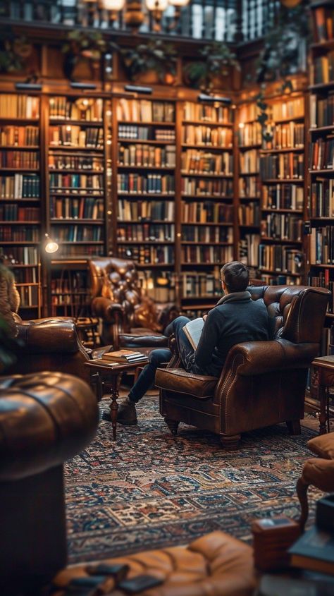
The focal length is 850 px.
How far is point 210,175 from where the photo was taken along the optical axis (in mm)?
10180

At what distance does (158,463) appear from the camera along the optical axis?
5.38 m

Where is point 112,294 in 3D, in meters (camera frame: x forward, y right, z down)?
(8.67, -0.56, -0.04)

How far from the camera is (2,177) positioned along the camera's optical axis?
9.45m

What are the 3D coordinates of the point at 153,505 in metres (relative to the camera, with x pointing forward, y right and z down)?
(4.59, -0.07, 1.12)

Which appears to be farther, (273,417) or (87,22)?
(87,22)

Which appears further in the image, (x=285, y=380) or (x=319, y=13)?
(x=319, y=13)

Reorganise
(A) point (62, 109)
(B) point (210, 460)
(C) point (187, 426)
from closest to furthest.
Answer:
1. (B) point (210, 460)
2. (C) point (187, 426)
3. (A) point (62, 109)

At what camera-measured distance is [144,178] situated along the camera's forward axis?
32.5ft

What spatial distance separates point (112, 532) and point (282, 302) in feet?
8.26

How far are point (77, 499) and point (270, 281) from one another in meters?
5.34

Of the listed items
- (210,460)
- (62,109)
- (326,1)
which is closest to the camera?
(210,460)

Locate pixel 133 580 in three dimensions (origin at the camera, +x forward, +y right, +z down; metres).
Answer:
(2.80, -0.11, 0.93)

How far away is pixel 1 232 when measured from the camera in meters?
9.52

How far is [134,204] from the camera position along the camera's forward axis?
9.92m

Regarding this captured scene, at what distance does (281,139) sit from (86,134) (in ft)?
7.25

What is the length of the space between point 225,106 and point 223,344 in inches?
205

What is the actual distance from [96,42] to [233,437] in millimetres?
5520

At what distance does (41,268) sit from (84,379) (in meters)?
3.53

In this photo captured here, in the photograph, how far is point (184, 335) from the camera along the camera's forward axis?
6.03 m

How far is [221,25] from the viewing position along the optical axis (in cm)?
1045

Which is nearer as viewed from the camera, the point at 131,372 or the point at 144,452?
the point at 144,452

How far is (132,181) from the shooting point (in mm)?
9867
